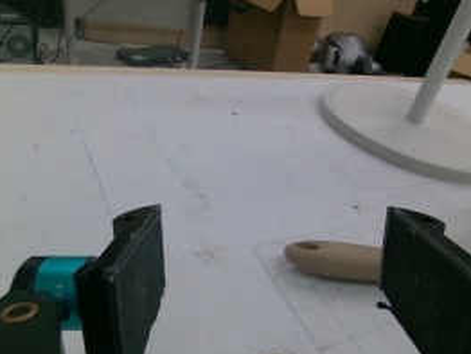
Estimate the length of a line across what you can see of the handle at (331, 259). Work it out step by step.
Physical span ≈ 1.9 cm
Endpoints: (330, 275), (334, 241)
Span in the image = √((334 − 330)² + (275 − 241)²) = 34 px
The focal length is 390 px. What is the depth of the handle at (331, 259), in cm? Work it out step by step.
Depth = focal length × physical span / span in the image = 390 × 1.9 / 34 = 21.8 cm
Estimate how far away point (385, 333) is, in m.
0.200
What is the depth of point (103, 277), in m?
0.069
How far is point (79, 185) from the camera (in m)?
0.246
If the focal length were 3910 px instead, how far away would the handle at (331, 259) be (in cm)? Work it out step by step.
Depth = focal length × physical span / span in the image = 3910 × 1.9 / 34 = 218.5 cm
